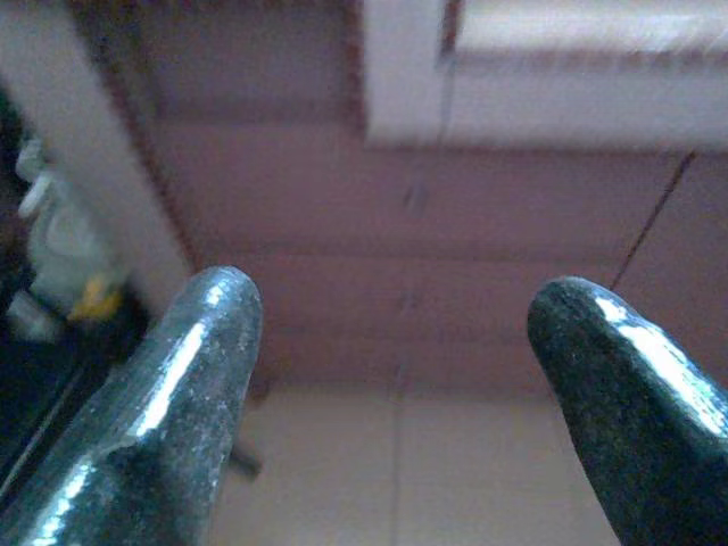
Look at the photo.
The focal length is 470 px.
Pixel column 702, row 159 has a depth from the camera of 0.390 m.
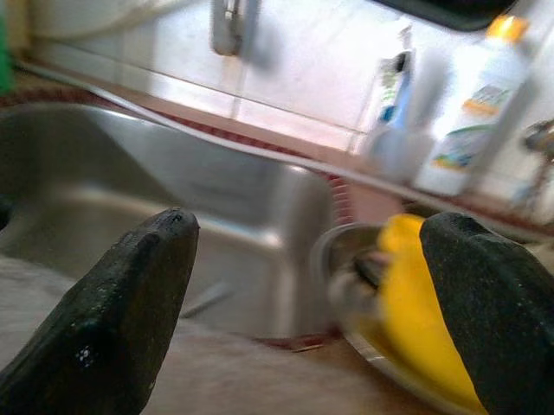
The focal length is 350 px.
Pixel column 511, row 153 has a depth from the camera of 0.511 m.
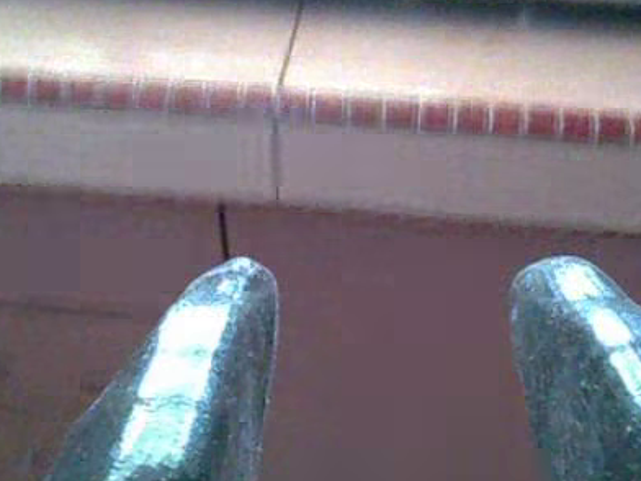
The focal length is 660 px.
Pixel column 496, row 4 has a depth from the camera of 0.417 m.
